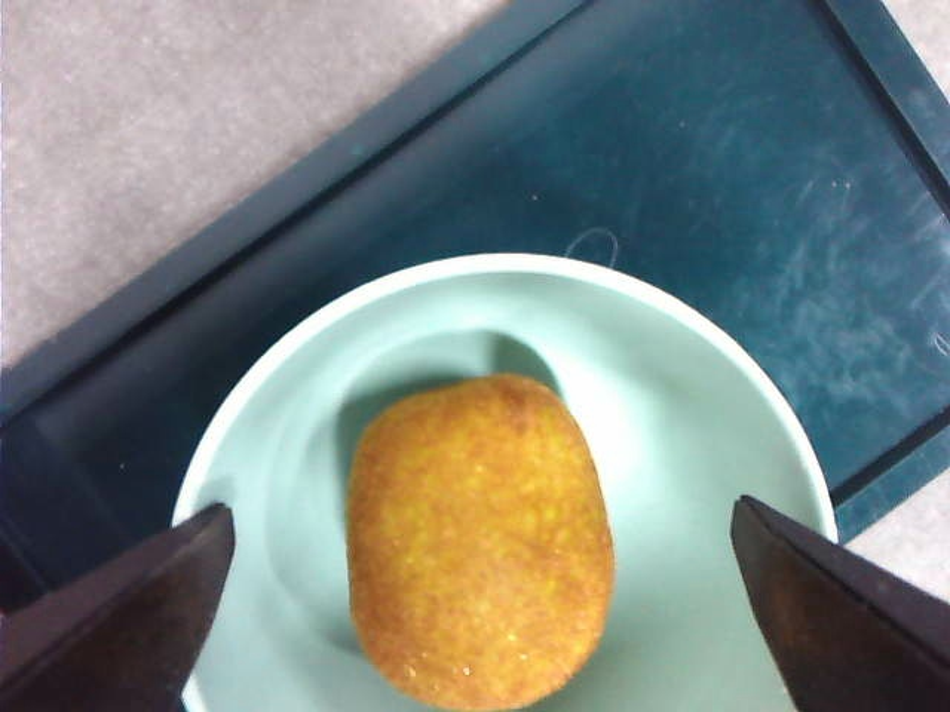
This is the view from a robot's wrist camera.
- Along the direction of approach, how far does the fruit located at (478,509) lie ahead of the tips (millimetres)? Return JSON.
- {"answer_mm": 7}
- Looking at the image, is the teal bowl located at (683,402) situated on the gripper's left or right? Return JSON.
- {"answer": "right"}
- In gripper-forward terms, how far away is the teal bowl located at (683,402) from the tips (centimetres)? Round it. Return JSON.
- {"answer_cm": 4}
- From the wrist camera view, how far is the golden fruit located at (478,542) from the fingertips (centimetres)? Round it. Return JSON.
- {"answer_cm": 1}
